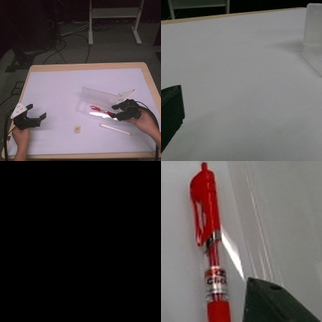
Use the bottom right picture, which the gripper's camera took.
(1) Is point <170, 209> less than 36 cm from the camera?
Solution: Yes.
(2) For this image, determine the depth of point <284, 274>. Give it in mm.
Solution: About 195 mm from the camera.
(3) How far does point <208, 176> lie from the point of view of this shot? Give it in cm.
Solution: 20.2 cm, roughly.
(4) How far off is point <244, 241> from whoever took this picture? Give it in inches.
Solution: 7.8 in from the camera.
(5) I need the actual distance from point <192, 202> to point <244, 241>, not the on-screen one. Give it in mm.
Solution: roughly 41 mm
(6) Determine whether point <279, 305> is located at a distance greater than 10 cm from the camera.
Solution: No.
